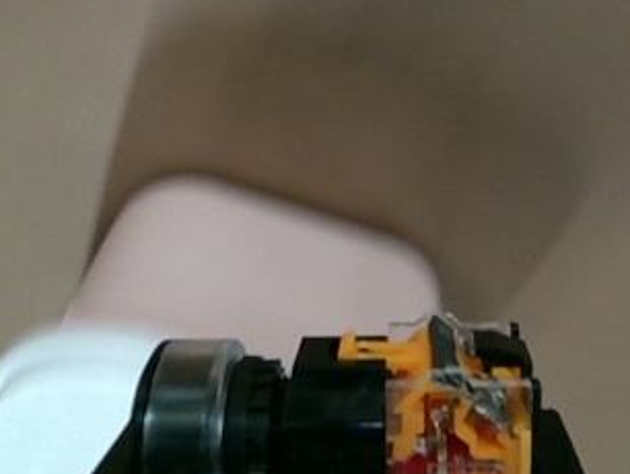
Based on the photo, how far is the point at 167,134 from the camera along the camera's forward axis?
0.447 meters

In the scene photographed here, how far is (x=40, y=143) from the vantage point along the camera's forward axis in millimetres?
462

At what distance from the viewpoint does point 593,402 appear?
0.570 metres

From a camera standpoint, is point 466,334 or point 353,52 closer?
point 466,334

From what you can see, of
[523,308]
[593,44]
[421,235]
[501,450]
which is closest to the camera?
[501,450]

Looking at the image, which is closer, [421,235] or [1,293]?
[421,235]

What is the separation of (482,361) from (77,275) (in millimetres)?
435

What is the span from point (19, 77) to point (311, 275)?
0.613ft

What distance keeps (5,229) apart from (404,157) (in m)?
0.255

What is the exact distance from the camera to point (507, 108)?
40.6 cm

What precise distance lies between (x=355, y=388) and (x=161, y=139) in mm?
336

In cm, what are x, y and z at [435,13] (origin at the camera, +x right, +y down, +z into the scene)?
(5.8, -10.8, 37.4)

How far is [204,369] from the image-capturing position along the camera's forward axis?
0.144 meters

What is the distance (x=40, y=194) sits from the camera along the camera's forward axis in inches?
19.32

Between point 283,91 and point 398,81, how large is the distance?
61mm

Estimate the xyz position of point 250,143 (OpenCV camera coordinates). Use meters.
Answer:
(-0.035, -0.052, 0.444)

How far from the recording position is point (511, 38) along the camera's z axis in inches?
14.85

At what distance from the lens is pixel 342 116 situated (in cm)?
42.3

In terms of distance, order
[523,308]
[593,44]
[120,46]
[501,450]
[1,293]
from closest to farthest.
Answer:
[501,450] → [593,44] → [120,46] → [523,308] → [1,293]

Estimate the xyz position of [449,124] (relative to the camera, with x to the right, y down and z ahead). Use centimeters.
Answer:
(7.2, -6.0, 41.8)

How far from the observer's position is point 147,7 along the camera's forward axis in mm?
392

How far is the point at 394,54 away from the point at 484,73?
0.047 metres

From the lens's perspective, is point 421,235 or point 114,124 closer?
point 114,124
